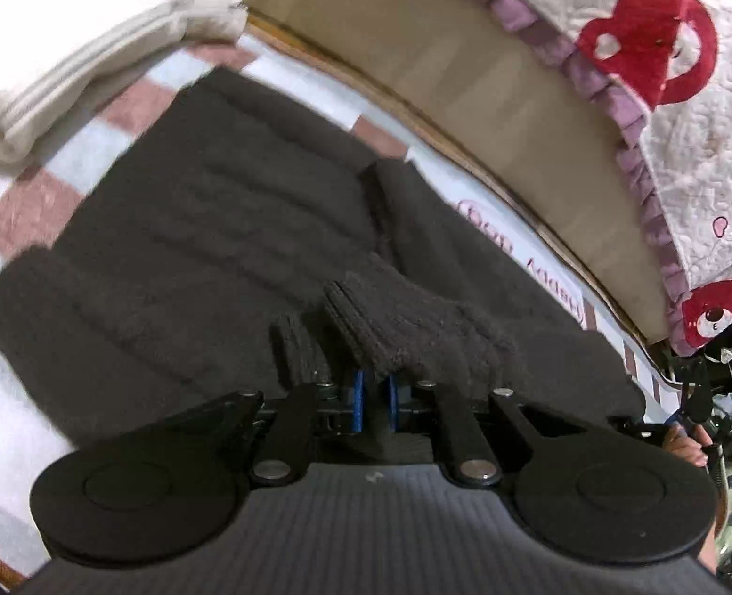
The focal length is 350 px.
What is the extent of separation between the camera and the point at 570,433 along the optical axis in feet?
0.24

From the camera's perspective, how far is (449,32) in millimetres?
309

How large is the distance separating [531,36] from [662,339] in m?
0.65

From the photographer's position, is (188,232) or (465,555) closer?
(465,555)

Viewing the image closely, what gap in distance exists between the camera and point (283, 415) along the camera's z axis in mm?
84

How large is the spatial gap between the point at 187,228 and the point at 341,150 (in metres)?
0.15

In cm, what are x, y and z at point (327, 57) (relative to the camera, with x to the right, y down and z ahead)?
(-5.3, -31.4, 38.5)

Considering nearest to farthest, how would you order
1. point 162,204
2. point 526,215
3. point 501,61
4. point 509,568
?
point 509,568 → point 162,204 → point 501,61 → point 526,215

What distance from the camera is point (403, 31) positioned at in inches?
13.12

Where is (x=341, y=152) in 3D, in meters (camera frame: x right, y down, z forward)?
(-0.021, -0.120, 0.277)

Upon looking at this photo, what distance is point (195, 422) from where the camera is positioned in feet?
0.25

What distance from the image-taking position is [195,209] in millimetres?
196

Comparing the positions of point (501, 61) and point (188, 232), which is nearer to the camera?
point (188, 232)

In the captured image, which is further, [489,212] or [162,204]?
[489,212]

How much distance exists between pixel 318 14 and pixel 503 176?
1.094ft

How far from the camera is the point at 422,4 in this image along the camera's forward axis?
29.9cm

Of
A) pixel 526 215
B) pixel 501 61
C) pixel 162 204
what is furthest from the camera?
pixel 526 215

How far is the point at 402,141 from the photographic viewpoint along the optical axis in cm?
37.2

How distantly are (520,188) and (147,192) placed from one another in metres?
0.43

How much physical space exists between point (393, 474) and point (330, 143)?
267 mm

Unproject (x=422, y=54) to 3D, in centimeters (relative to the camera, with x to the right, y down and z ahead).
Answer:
(6.3, -28.6, 34.2)

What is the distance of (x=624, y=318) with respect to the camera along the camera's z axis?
1.732ft

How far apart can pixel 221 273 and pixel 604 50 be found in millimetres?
407
